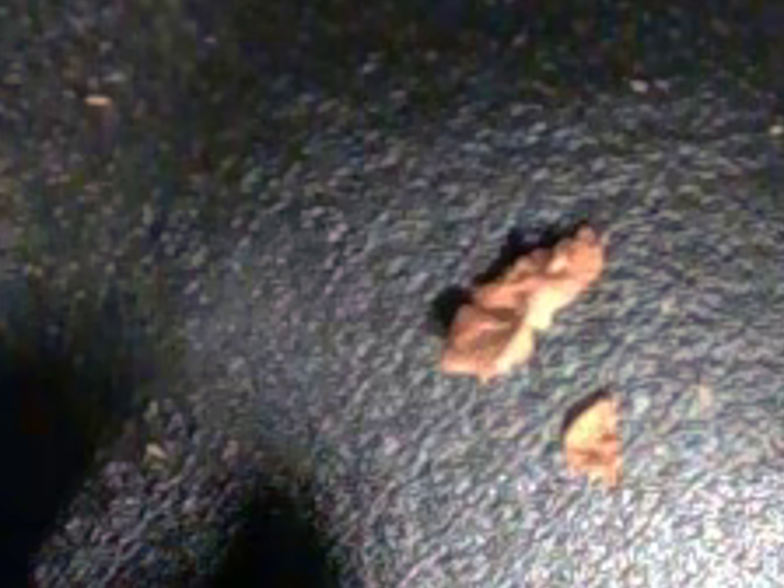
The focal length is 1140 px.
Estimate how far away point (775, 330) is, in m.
0.088
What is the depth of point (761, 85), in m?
0.079
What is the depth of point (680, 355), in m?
0.089
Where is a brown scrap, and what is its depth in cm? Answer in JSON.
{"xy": [512, 309], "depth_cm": 8.7}
